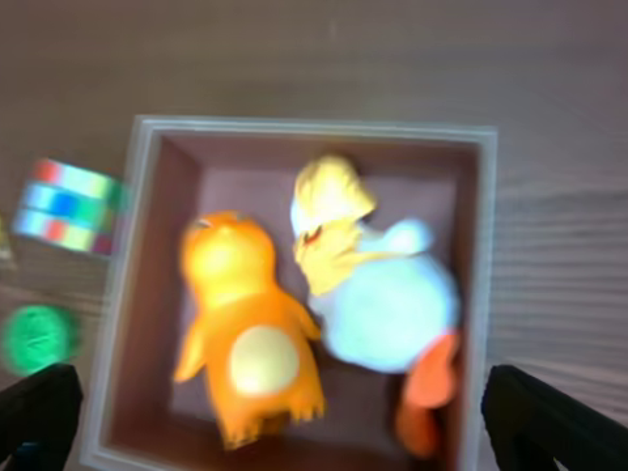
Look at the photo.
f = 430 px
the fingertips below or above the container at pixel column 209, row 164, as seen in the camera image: below
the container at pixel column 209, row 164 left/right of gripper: left
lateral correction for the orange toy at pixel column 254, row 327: left
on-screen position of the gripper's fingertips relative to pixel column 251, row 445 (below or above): above
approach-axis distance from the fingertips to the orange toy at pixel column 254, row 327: 126 mm
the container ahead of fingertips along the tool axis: 231 mm
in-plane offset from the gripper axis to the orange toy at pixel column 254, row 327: left: 12 mm and down: 78 mm
